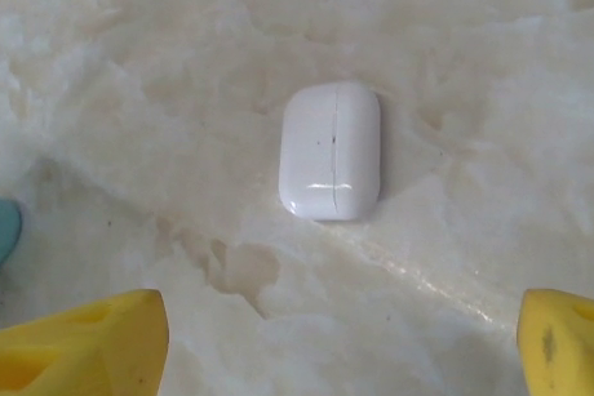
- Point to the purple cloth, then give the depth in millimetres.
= no purple cloth visible
